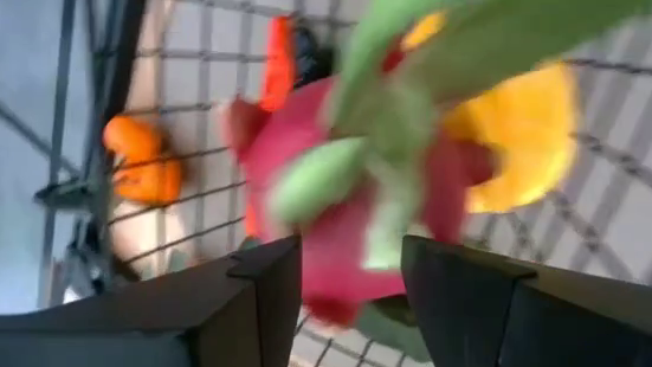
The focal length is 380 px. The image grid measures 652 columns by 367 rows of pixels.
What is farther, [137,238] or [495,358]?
[137,238]

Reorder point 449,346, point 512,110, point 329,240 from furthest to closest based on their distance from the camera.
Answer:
1. point 512,110
2. point 329,240
3. point 449,346

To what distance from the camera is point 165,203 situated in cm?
31.9

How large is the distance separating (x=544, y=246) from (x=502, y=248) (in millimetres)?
24

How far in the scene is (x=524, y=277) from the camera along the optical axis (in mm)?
62

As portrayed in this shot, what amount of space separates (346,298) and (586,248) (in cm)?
17.2

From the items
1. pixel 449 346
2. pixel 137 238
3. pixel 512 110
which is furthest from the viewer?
pixel 137 238

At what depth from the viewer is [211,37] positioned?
29.6cm

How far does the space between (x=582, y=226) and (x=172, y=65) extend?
0.317m

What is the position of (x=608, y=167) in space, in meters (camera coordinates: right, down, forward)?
(0.154, -0.009, 0.211)

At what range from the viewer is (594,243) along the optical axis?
22.1 cm

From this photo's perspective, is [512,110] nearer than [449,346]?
No

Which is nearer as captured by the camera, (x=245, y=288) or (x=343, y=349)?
(x=245, y=288)

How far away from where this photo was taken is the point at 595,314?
0.047 metres

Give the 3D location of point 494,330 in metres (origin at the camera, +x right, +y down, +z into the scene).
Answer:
(0.029, 0.026, 0.066)

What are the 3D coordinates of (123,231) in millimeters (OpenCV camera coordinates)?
(-210, 50, 389)

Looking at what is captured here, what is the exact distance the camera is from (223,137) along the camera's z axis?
311 mm

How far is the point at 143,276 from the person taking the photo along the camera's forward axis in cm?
38.5

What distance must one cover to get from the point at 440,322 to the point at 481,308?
0.017 m

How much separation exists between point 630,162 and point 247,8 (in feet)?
0.841

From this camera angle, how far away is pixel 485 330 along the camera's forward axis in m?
0.068

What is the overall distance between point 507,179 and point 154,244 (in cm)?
32.4

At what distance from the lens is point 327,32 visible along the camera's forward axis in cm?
25.0
